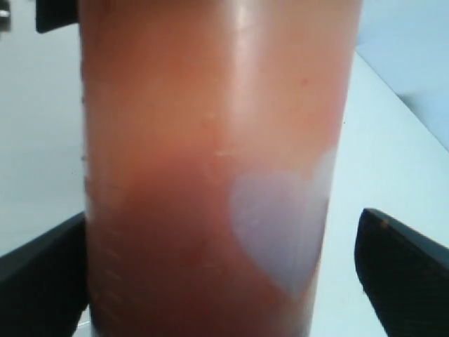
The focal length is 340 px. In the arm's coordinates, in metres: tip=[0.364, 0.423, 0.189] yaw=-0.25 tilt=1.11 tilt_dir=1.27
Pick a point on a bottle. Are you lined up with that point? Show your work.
Bottle: pixel (211, 140)
Going straight down, the gripper lands at: (228, 251)
Gap right in the picture ≈ -0.012 m
Gap up in the picture ≈ -0.008 m (measured in the arm's xy plane; from this camera angle, the point appears above the landing spot)
Picture right, in the arm's axes = (cos(yaw), sin(yaw)) = (cos(-0.25), sin(-0.25)) = (0.969, -0.247)
Picture up, in the arm's axes = (-sin(yaw), cos(yaw)) = (0.247, 0.969)
Move = gap right * picture right + gap up * picture up = -0.012 * (0.969, -0.247) + (-0.008) * (0.247, 0.969) = (-0.014, -0.005) m
Goal = tip + move = (0.364, 0.423) + (-0.014, -0.005) = (0.350, 0.418) m
Length of the move = sqrt((-0.014)^2 + (-0.005)^2) = 0.015 m
Lined up (within 0.02 m)? 0.015 < 0.02, so yes
